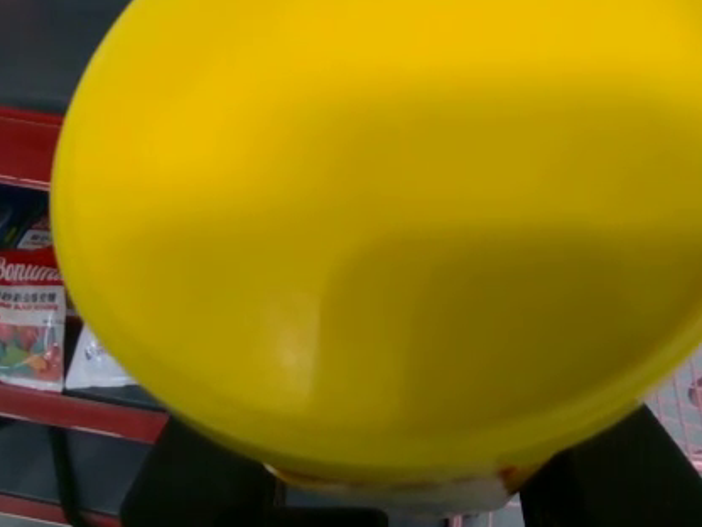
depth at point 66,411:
635 mm
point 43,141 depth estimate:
284 mm
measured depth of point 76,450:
981 mm
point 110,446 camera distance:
991 mm
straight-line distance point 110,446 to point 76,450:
58 mm
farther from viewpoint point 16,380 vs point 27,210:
point 27,210
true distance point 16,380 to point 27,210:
250 mm
